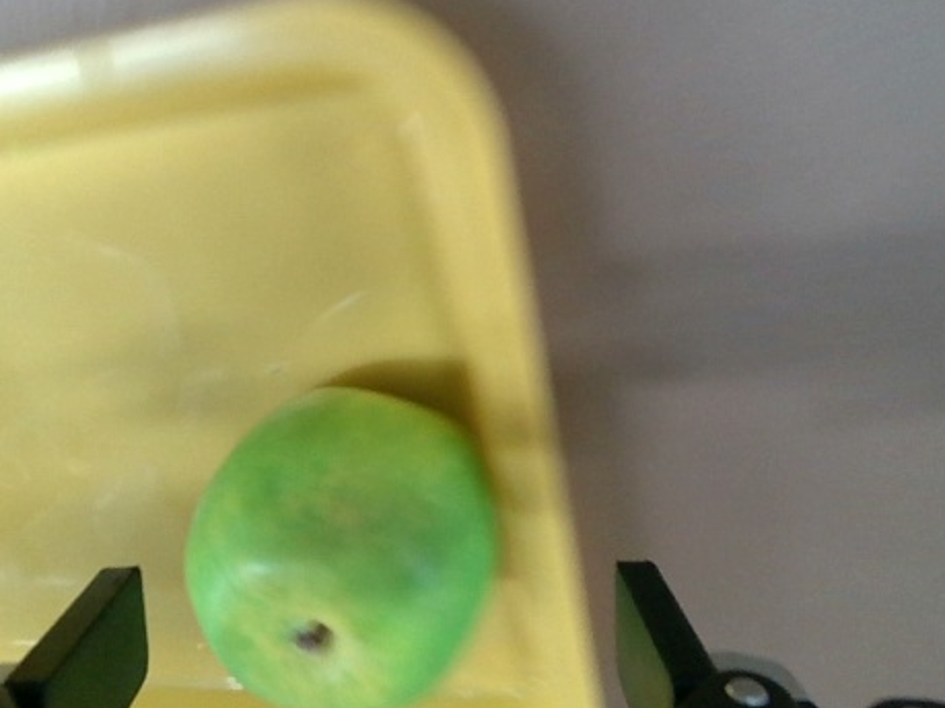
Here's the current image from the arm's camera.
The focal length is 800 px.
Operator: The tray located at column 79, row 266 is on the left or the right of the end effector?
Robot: Should be left.
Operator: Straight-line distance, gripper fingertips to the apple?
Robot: roughly 1.5 cm
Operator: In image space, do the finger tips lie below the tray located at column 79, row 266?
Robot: Yes.
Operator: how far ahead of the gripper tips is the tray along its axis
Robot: 7.4 cm more.
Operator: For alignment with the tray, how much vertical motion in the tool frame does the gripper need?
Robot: Go 5.8 cm up.
